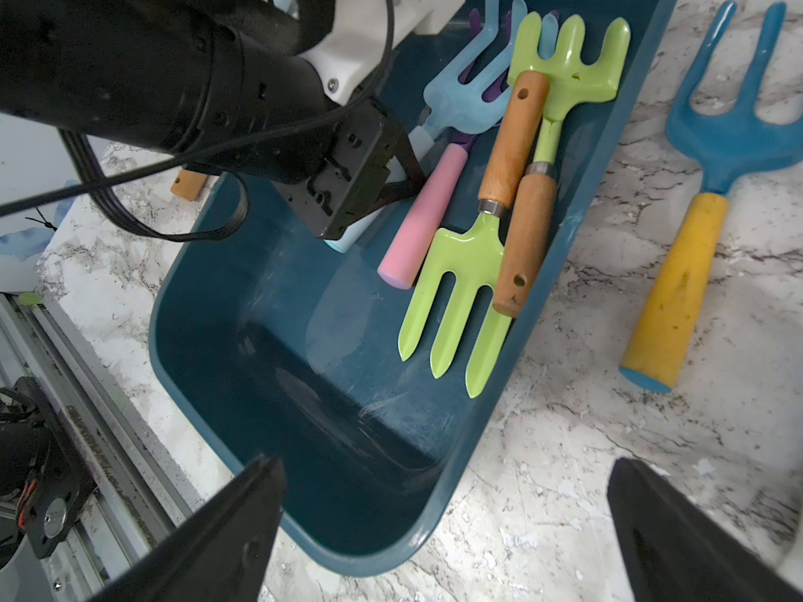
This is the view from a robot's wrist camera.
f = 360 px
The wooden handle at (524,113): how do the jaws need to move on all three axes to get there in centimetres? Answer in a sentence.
In the tool frame, the wooden handle at (524,113) is offset from the fingertips by 5.2 cm to the right, 7.6 cm up and 17.4 cm forward.
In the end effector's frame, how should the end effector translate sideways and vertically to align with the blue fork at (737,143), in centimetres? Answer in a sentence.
In the end effector's frame, pointing the fingers straight at the blue fork at (737,143) calls for a shift of 16.4 cm to the right and 6.3 cm up.
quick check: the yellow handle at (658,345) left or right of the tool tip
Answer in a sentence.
Compared with the jaws, the yellow handle at (658,345) is off to the right.
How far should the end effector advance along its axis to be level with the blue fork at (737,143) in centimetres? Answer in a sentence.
Measured along the approach axis, the fingertips are short of the blue fork by 14.6 cm.
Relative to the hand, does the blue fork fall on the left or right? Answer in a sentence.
The lateral correction needed for the blue fork is to the right.
